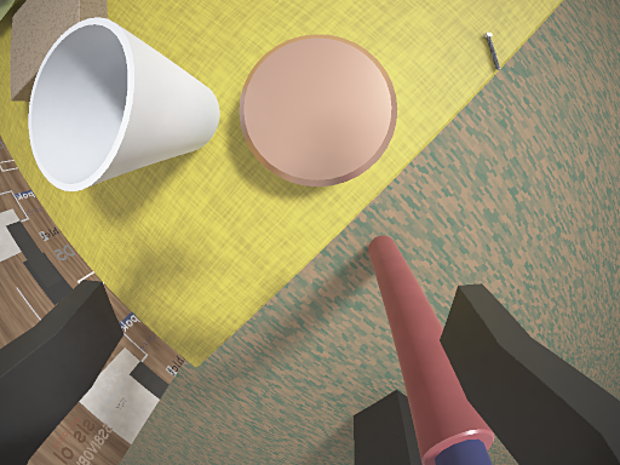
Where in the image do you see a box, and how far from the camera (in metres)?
(53, 33), 0.127 metres

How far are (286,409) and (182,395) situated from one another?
0.54 m

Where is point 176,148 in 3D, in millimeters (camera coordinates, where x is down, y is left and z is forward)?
(-44, 70, 137)

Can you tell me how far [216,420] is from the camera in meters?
1.25

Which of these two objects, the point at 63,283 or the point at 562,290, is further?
the point at 562,290

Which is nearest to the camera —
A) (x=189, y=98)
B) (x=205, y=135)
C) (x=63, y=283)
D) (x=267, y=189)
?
(x=189, y=98)

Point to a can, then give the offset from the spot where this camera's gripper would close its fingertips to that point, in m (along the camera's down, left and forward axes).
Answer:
(317,110), offset (-0.088, -0.015, 0.058)

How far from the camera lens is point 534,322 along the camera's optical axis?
94.3 cm

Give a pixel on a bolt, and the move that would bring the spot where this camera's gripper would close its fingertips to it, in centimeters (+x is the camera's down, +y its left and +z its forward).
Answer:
[492, 50], offset (-14.9, -13.5, 6.2)

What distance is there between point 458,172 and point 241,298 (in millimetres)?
832

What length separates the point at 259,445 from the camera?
128.4 cm

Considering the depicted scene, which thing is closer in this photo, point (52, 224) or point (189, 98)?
point (189, 98)

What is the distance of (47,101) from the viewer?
0.09m

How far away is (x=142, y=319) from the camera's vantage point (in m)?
0.23

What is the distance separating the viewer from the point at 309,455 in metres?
1.28

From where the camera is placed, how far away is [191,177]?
19.1 centimetres

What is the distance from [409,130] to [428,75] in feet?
0.13

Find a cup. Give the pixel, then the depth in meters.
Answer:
(96, 104), 0.119 meters

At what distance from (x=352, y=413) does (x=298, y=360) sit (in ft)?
1.35

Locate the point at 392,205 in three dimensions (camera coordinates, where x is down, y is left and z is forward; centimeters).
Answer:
(-8.4, -25.6, 86.9)

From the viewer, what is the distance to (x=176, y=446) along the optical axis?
1.41 m
